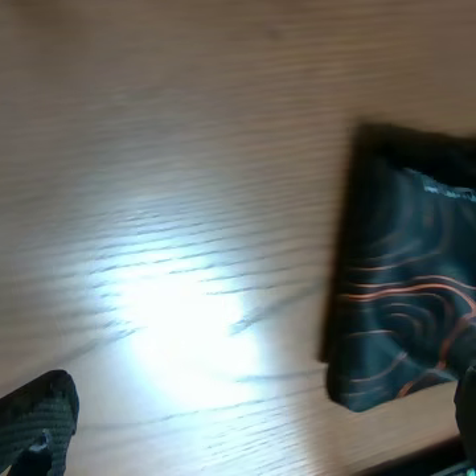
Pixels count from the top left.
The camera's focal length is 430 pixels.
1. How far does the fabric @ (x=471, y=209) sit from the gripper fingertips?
roughly 217mm
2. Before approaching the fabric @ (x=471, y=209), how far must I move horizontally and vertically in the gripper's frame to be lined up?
126mm to the right, 28mm down
